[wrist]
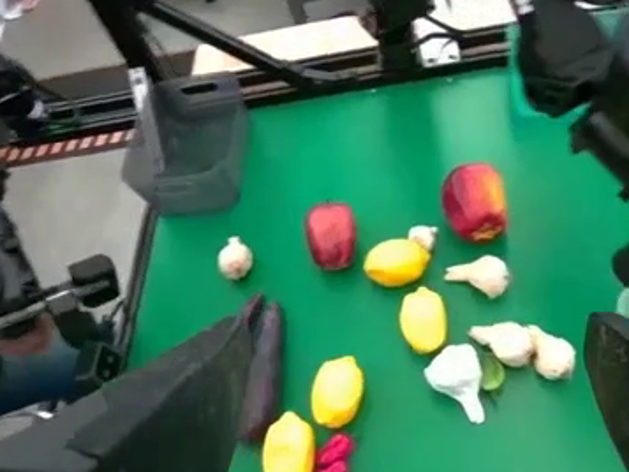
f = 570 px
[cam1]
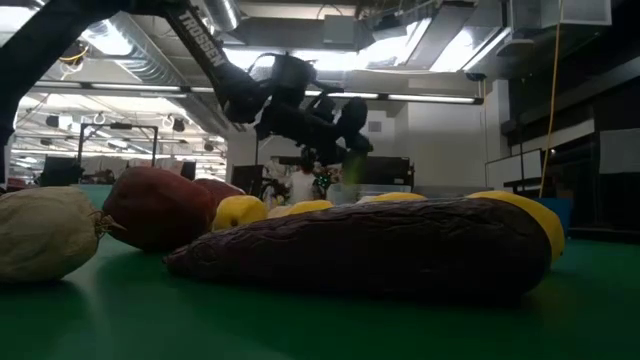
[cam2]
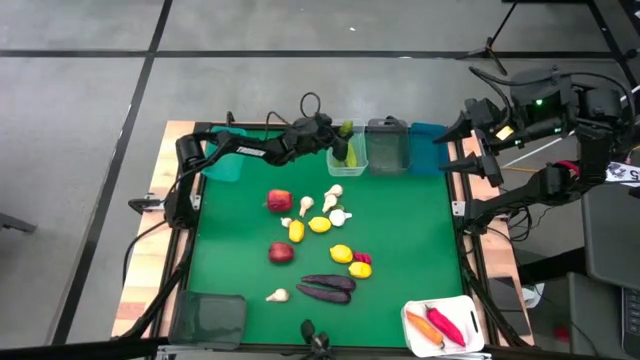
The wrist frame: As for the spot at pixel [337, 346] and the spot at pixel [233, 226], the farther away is the spot at pixel [233, 226].
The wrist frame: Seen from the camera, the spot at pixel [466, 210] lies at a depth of 63 centimetres.
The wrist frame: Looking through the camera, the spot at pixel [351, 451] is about 57 centimetres away.
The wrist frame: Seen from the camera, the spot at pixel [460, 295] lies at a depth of 64 centimetres.
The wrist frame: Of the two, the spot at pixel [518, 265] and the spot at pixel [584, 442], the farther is the spot at pixel [518, 265].
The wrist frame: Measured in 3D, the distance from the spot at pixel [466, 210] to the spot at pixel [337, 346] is 21 centimetres.
